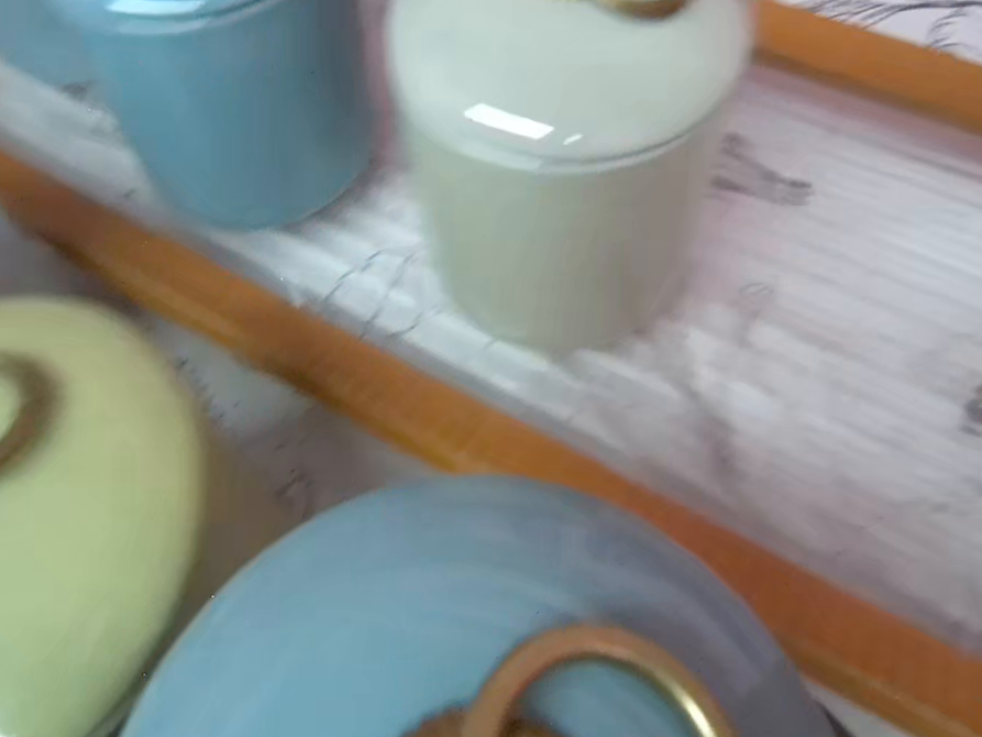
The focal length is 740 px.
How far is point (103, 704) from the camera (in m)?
0.107
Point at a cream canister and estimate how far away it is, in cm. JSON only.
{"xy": [569, 19], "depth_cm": 14.1}
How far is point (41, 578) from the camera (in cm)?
10.7
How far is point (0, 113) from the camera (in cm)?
27.8
